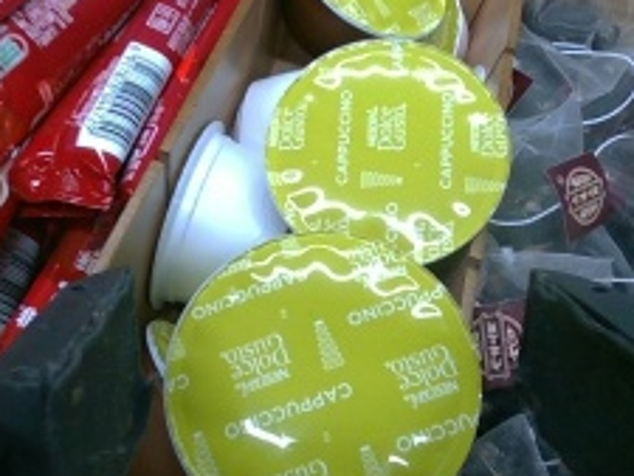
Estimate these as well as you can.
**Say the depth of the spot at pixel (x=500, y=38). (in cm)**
Roughly 18.3 centimeters from the viewpoint.

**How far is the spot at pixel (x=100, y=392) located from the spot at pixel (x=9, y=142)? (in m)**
About 0.079 meters.

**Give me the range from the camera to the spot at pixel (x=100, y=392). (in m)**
About 0.075 meters from the camera.

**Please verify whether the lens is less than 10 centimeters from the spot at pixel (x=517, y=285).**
No.

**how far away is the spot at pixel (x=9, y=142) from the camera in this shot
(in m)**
Estimated at 0.130 meters.

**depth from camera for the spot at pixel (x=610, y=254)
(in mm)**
Around 164 millimeters.

